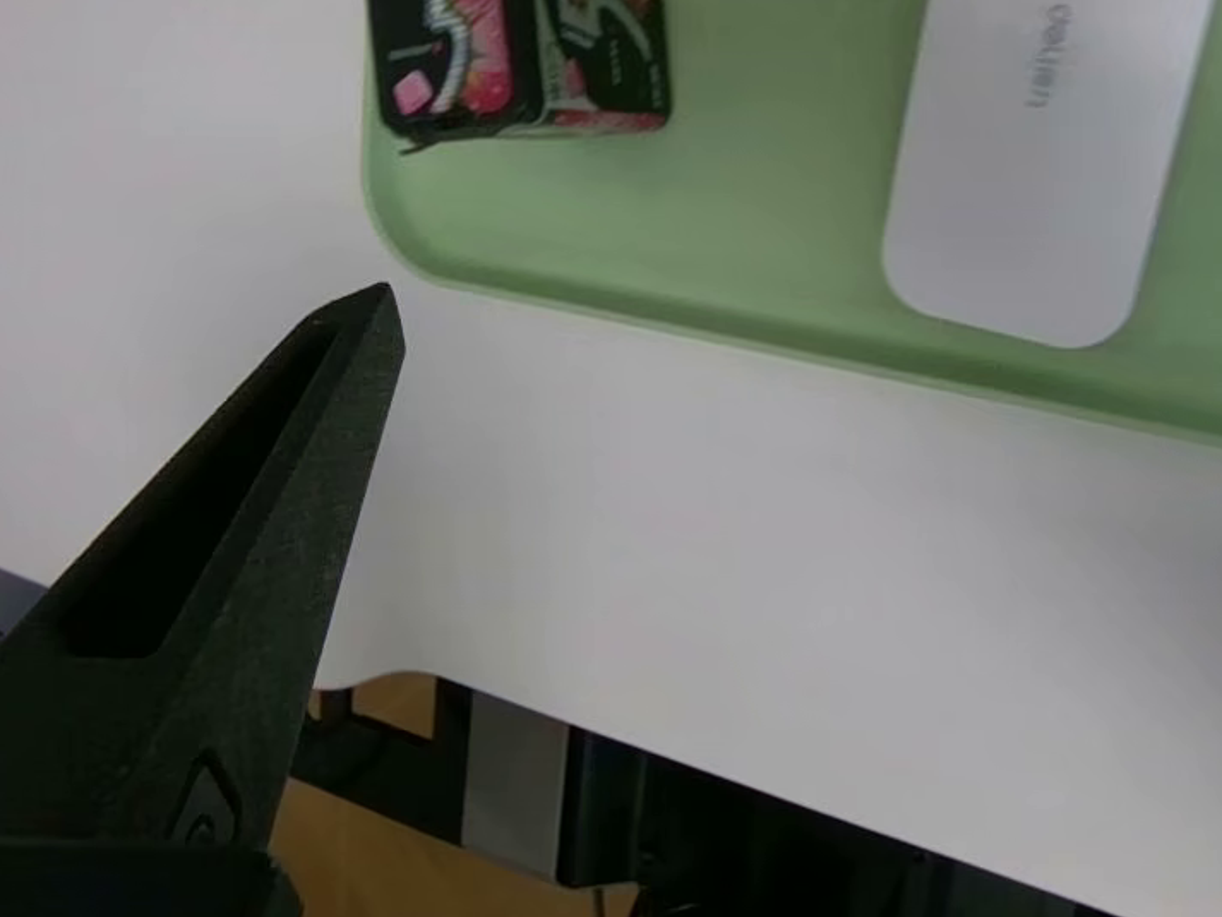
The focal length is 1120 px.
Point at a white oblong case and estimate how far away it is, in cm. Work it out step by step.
Pixel: (1073, 36)
Endpoints: (925, 2), (1196, 66)
Apparent size = sqrt((1196 - 925)**2 + (66 - 2)**2) = 278 px
Actual size ~ 6.1 cm
Distance = focal length * actual size / apparent size = 1120 * 6.1 / 278 = 24.6 cm
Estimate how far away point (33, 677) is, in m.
0.070
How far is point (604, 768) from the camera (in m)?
0.471
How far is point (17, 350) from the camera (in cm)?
45.1
